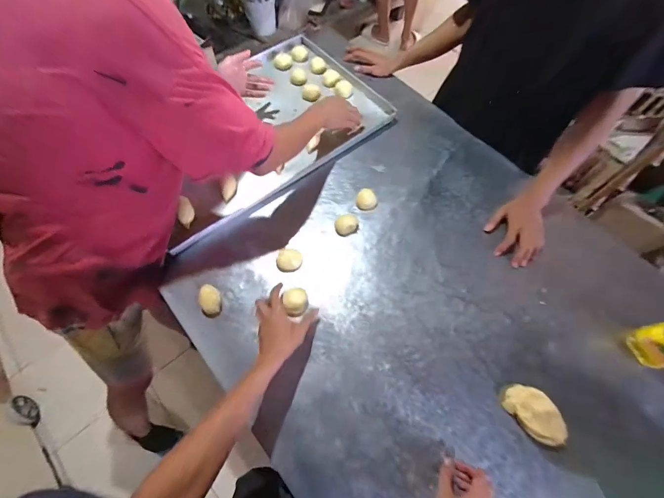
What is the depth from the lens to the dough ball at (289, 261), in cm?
71.2
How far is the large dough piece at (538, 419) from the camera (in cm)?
58.3
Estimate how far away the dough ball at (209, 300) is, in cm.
67.6
